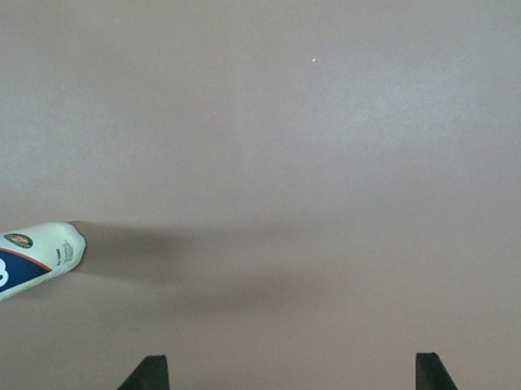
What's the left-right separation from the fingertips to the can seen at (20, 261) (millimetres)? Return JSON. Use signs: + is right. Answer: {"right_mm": -320}
